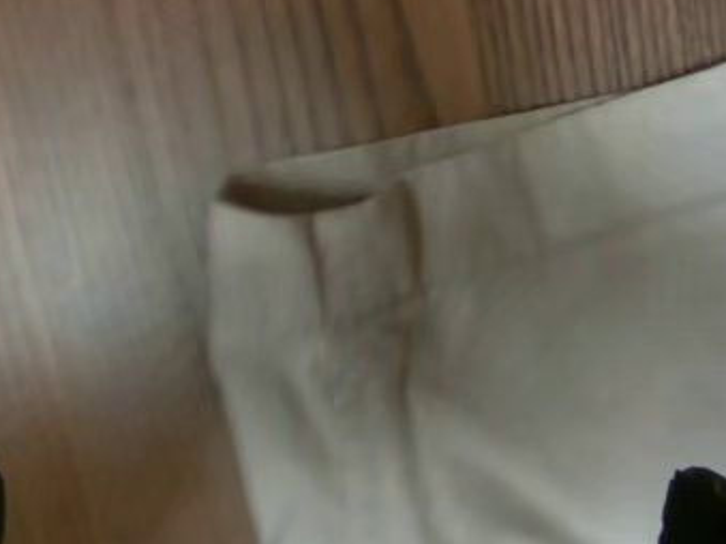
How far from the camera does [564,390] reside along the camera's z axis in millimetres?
166

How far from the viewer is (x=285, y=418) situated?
0.177 m

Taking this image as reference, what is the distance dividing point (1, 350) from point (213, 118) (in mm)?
86

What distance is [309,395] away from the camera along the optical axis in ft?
0.573

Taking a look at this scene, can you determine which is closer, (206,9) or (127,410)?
(206,9)

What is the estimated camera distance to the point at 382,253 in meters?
0.166

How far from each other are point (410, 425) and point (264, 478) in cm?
4.1

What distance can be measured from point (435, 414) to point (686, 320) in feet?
0.201

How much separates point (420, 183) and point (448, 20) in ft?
0.120

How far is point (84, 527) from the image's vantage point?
0.190m

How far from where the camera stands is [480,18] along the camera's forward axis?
0.153m

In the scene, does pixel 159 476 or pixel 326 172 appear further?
pixel 159 476

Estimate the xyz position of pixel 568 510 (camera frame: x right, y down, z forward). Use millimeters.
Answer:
(50, 58, 172)

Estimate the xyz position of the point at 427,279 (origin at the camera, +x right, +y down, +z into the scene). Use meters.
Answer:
(0.015, 0.002, 0.165)

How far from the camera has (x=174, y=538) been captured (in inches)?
7.38

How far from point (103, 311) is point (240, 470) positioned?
0.178 feet

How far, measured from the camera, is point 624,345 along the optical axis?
163mm

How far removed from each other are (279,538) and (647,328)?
4.18 inches

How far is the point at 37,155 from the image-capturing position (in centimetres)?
17.2

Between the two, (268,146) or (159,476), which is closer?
(268,146)

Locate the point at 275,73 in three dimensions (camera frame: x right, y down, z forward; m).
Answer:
(-0.021, -0.046, 0.160)
